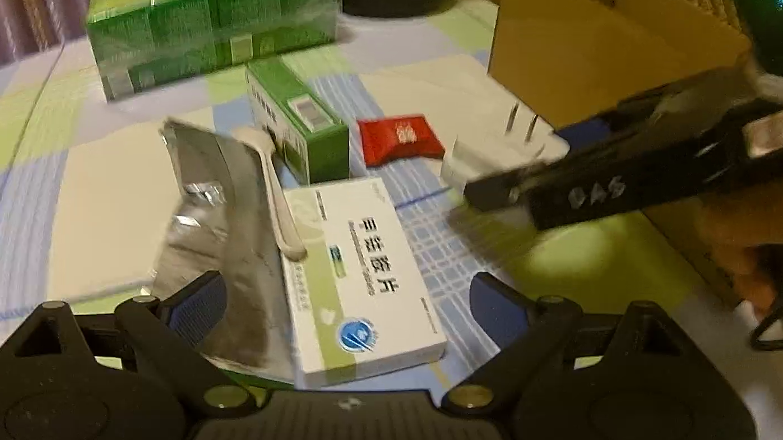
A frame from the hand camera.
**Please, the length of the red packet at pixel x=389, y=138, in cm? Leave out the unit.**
5.4

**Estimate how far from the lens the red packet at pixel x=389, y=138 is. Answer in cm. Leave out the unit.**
29.6

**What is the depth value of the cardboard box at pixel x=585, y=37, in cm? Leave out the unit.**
26.5

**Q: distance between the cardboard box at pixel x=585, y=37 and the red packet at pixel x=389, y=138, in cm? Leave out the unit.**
16.9

